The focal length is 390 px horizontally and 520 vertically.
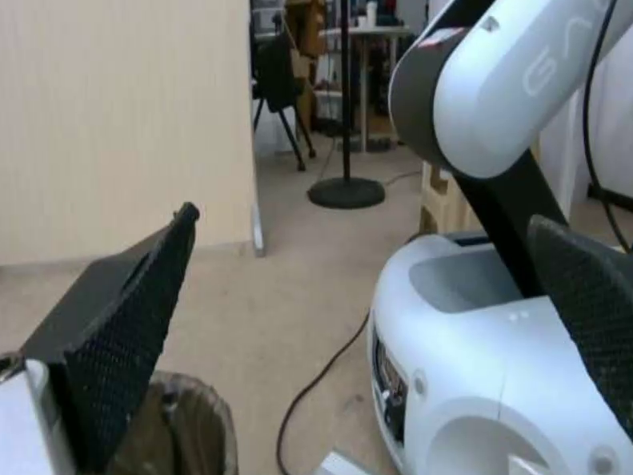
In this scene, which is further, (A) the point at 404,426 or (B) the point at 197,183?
(B) the point at 197,183

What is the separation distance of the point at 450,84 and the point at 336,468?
427 mm

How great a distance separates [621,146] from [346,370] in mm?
1559

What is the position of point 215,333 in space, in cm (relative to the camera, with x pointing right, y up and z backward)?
(-25.0, -18.0, -98.6)

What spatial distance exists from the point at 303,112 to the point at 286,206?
1583 mm

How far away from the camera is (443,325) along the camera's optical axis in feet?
1.719

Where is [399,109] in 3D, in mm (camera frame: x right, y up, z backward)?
(124, 143, -573)

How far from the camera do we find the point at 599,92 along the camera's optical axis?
5.506ft

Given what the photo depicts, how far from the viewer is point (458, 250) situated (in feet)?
2.322

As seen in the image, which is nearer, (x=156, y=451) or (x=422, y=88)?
(x=156, y=451)

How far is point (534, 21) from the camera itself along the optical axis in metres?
0.413

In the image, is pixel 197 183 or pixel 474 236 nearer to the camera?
pixel 474 236

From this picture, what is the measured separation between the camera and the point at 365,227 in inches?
61.53

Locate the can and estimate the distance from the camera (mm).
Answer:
(189, 425), 398 mm

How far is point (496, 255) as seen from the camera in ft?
2.284

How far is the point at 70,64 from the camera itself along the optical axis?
1.249 meters

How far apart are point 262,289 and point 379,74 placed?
3613 millimetres

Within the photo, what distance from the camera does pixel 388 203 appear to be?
5.951ft
